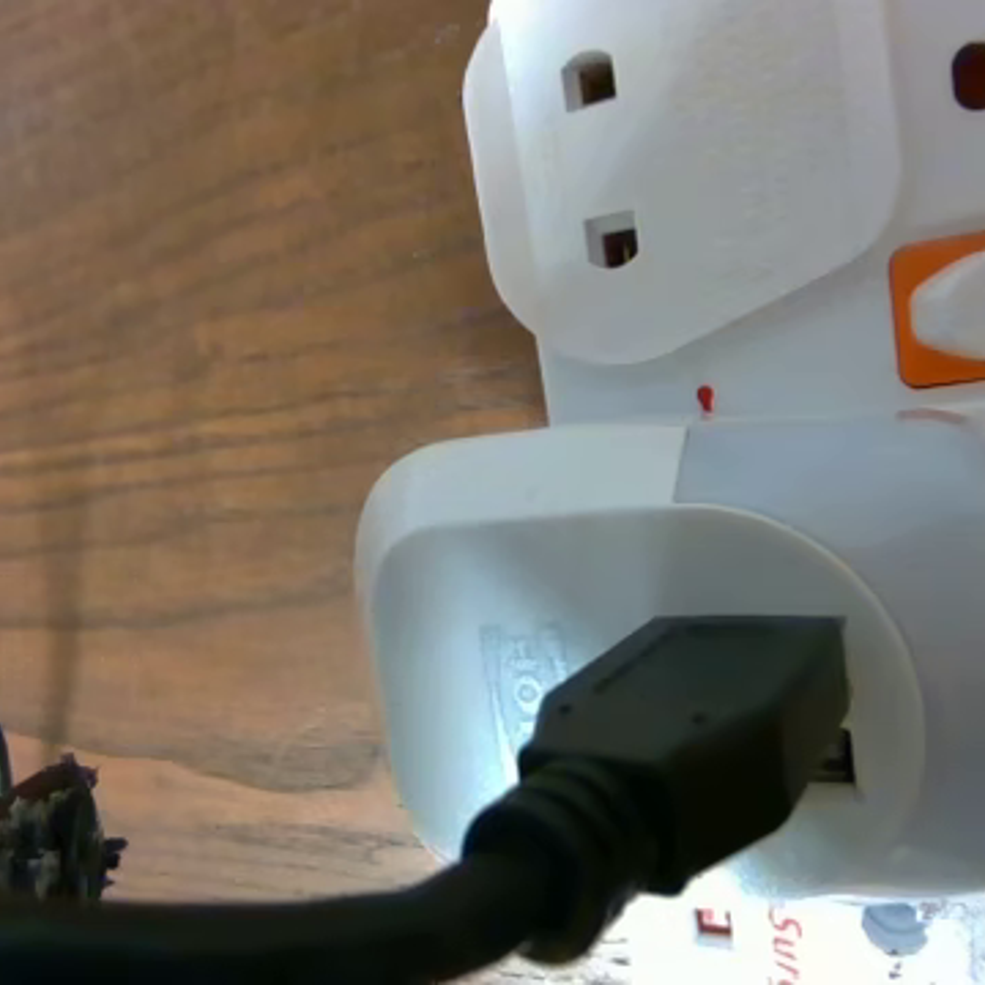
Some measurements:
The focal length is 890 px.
Question: The socket at column 824, row 138, left or right of the fingertips, and how much? (Unit: cm)
Answer: 3.3 right

Question: how far in front of the tool tip is the socket at column 824, row 138, along the approach
(Unit: cm)
Answer: 2.8

Question: Looking through the wrist camera, do I go up or down to face the socket at column 824, row 138 head-on?
Answer: up

